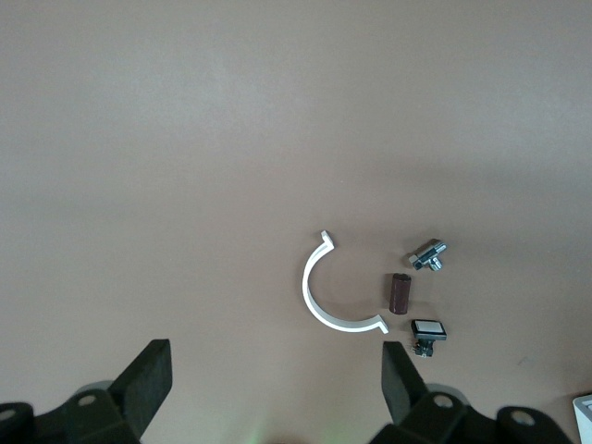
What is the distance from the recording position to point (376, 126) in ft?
1.749

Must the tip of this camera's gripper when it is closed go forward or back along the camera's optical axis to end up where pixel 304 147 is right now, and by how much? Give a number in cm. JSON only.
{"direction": "forward", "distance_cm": 38.5}

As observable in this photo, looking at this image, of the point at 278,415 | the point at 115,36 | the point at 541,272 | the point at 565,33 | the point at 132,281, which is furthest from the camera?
the point at 278,415

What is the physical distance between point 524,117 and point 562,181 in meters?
0.116

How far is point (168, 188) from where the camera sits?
22.95 inches

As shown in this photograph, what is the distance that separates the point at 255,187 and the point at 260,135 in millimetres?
81

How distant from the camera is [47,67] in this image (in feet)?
1.796

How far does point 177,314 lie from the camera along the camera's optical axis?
0.642 meters

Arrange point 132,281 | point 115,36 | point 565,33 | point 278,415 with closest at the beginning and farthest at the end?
point 565,33 < point 115,36 < point 132,281 < point 278,415

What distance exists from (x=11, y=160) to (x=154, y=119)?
0.261 meters

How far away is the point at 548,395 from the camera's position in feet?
2.054

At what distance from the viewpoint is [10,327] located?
2.223ft

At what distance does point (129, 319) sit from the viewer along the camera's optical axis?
0.653m

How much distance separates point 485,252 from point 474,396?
272mm

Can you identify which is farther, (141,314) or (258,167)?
(141,314)

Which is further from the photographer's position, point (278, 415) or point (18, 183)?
point (278, 415)

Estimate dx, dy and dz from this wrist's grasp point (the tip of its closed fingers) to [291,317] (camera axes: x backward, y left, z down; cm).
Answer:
(-46.1, 0.2, 9.8)

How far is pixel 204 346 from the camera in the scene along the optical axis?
65.5 centimetres

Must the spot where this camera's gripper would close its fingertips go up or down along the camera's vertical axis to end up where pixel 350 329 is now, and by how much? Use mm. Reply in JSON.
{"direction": "down", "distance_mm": 111}

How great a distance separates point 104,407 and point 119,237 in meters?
0.571

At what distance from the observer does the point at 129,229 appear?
60.7cm

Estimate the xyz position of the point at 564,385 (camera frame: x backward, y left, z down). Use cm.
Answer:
(-61.8, -46.2, 27.7)

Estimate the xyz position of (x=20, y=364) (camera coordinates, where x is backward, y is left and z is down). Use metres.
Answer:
(-0.698, 0.546, 0.273)

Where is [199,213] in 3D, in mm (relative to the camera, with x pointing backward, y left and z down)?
(-590, 164, -21)

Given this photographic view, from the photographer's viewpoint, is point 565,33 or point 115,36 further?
point 115,36

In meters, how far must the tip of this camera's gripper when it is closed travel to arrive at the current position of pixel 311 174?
0.421

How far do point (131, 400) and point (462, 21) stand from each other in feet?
1.887
